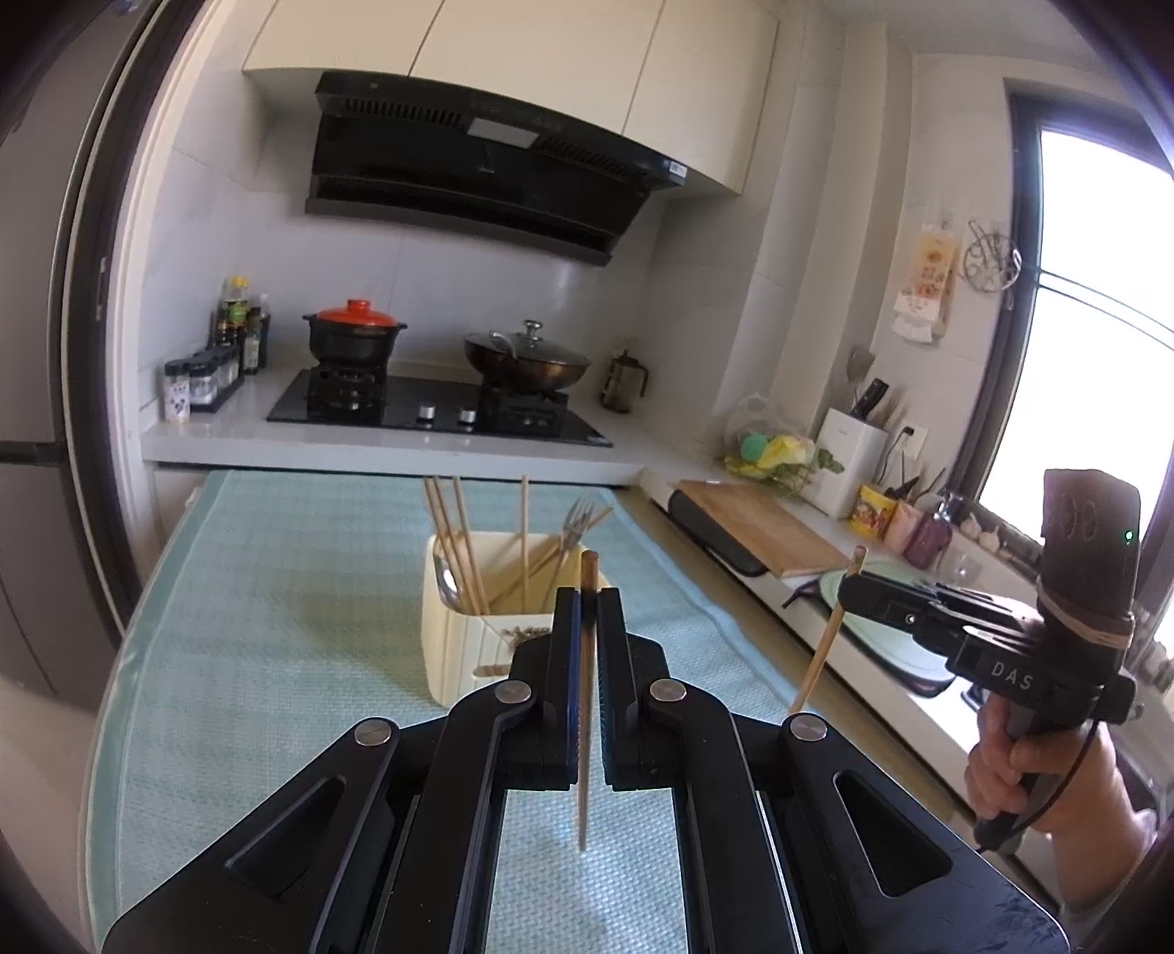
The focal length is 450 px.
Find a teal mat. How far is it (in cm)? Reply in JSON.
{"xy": [279, 588], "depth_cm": 43.3}
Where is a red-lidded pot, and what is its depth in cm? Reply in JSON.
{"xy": [356, 335], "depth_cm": 82.1}
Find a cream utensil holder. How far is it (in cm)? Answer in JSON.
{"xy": [448, 654], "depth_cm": 34.2}
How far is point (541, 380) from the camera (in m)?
1.00
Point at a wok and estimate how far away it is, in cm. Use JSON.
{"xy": [525, 360], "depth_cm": 94.2}
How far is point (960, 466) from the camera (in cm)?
82.3
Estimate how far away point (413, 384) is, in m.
1.11
